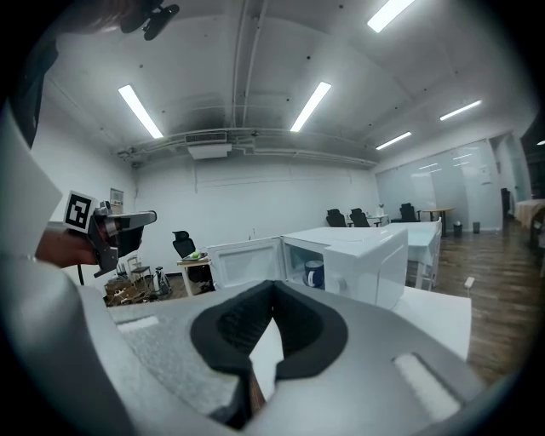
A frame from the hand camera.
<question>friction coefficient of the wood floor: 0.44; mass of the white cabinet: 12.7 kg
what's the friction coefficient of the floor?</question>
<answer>0.44</answer>
<question>Give me the range from the camera to the spot located at [315, 273].</question>
<answer>around 0.47 meters</answer>
<question>Depth to the point at [268, 213], please.</question>
<answer>around 3.57 meters</answer>
<question>If you measured straight from the spot located at [315, 273] to the point at [209, 209] with a ruler, what would you get?</question>
<answer>around 3.33 meters</answer>
<question>Range to the point at [363, 174]?</question>
<answer>around 4.68 meters</answer>
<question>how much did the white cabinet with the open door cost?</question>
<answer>i can't tell what it cost from a photo.</answer>
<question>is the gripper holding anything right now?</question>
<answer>no, it doesn't look like there's anything held between its jaws.</answer>
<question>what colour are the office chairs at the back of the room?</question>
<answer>black</answer>
